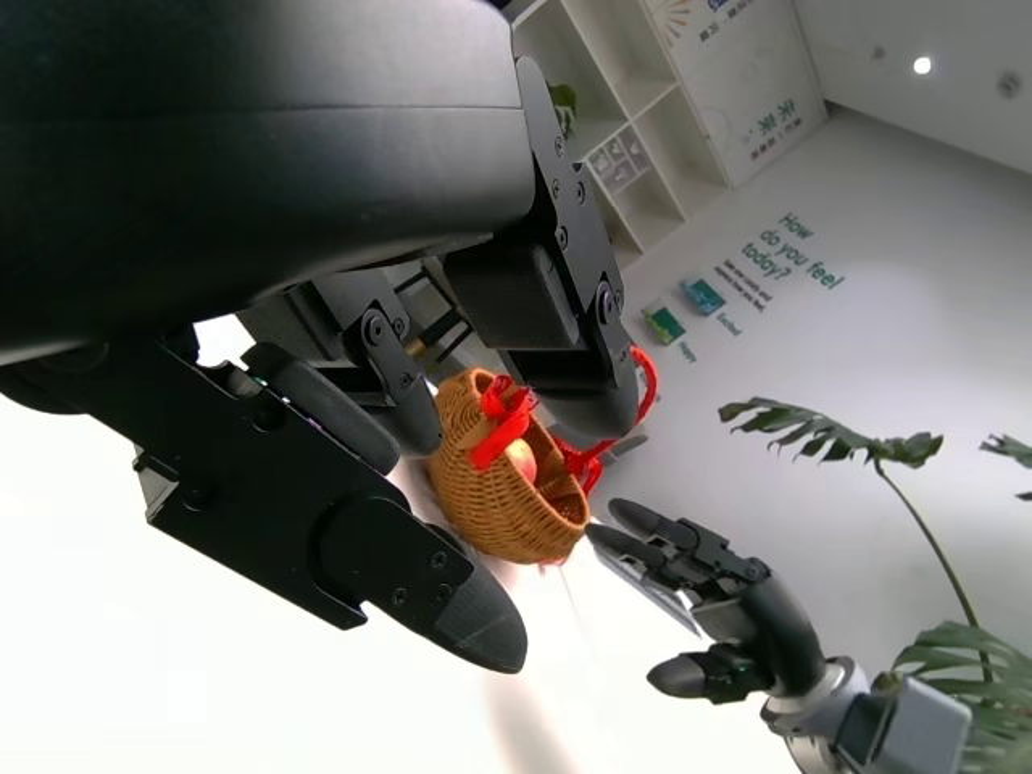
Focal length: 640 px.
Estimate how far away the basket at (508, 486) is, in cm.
55.5
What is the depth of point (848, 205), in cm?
337.9
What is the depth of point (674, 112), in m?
3.751
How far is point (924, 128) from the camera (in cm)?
324.7
